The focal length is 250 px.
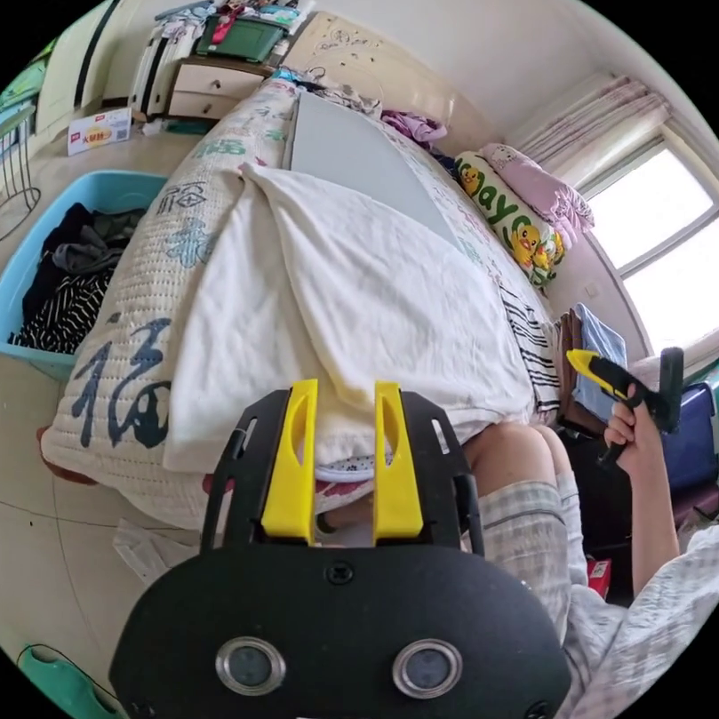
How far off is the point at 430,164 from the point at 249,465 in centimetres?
149.0

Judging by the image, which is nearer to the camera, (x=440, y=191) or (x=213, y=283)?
(x=213, y=283)

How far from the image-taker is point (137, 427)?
3.98 inches

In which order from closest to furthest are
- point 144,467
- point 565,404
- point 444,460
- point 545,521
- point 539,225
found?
point 444,460
point 144,467
point 545,521
point 565,404
point 539,225

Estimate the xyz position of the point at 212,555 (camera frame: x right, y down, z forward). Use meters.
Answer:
(-0.035, 0.047, 0.041)

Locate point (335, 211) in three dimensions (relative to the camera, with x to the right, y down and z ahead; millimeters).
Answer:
(-25, -170, 257)

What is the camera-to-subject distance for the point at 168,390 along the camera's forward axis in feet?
0.378

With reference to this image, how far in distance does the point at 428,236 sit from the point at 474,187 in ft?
4.156

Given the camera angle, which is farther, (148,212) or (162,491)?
(148,212)

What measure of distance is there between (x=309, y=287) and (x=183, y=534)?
0.545 metres

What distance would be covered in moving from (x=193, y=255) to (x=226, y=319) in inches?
2.83

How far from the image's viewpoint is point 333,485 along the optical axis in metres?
0.167

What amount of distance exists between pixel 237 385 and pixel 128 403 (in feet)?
0.224

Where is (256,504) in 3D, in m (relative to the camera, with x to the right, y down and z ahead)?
(-0.030, 0.042, 0.060)

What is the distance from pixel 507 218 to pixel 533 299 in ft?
1.440

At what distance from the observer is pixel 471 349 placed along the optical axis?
0.276 metres

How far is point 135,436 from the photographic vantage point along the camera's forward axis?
10.0cm

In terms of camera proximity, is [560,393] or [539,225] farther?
[539,225]

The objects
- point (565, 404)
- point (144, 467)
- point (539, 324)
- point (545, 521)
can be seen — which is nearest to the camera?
point (144, 467)

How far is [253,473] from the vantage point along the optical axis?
0.070m

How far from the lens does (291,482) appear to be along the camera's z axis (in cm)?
6.9

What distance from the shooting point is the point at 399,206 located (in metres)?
0.414

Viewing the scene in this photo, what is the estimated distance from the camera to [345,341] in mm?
188
